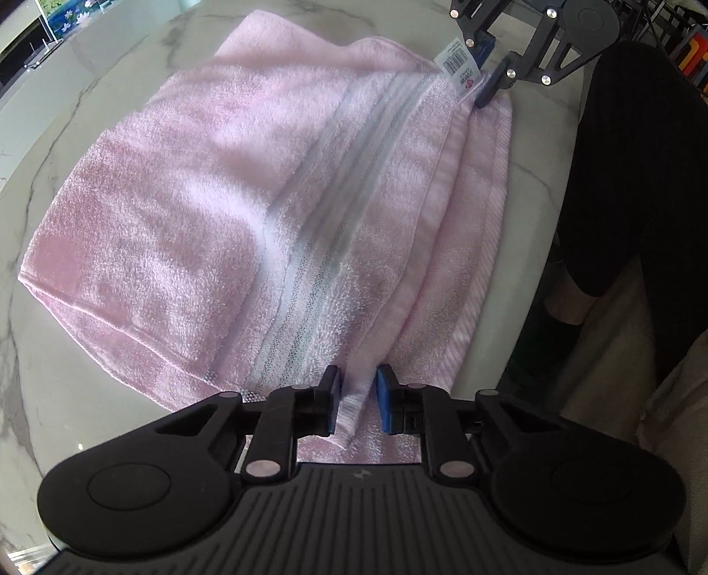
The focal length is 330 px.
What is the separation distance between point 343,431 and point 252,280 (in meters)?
0.10

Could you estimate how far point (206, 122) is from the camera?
20.3 centimetres

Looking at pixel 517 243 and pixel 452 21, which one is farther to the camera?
pixel 452 21

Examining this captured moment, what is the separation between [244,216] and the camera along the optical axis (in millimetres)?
185

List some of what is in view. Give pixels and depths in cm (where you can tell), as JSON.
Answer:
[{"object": "pink towel", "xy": [230, 212], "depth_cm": 18.6}, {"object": "round marble table", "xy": [89, 93]}]

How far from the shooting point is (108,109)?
248mm

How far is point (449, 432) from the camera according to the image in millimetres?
75

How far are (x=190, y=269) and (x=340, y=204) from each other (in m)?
0.10

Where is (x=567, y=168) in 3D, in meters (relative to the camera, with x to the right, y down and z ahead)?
(0.184, -0.112, 0.235)

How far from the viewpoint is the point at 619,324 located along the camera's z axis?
30.3 cm

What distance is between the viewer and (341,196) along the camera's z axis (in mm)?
193

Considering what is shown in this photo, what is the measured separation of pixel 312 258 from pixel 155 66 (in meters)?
0.35

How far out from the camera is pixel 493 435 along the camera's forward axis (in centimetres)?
7.5

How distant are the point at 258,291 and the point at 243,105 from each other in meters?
0.15

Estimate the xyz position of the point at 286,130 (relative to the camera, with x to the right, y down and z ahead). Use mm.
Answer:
(-50, -113, 205)

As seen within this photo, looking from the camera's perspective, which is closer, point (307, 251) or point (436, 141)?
point (307, 251)

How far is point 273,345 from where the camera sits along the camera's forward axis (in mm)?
172

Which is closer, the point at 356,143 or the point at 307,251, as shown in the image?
the point at 307,251
